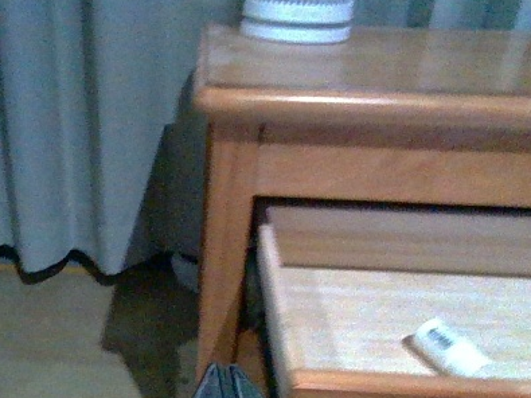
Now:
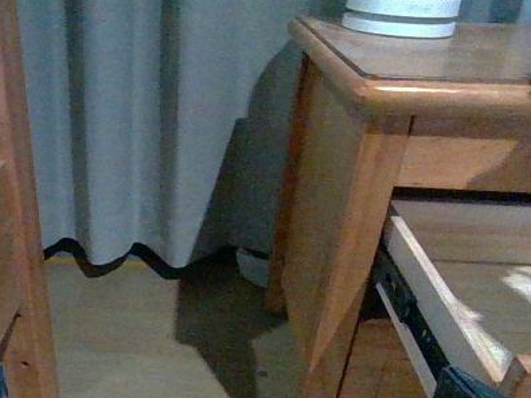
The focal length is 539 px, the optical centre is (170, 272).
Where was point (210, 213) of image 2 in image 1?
[142, 218]
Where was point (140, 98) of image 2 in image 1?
[67, 104]
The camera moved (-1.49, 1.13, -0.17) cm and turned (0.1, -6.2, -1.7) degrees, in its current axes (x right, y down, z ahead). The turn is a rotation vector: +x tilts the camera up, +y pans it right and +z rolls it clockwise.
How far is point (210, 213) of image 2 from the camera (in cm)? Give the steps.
In image 1: (142, 218)
Lens distortion: small
Corrected for the turn = (142, 218) rotated by (-0.1, 6.2, 1.7) degrees = (202, 219)
Parallax in x = 202 − 210 = -8 px, too small to triangulate
Depth ≈ 99.0 cm
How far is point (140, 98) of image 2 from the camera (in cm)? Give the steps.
In image 1: (67, 104)
Lens distortion: small
Corrected for the turn = (67, 104) rotated by (-0.1, 6.2, 1.7) degrees = (131, 105)
Parallax in x = 131 − 140 = -9 px, too small to triangulate
Depth ≈ 90.3 cm
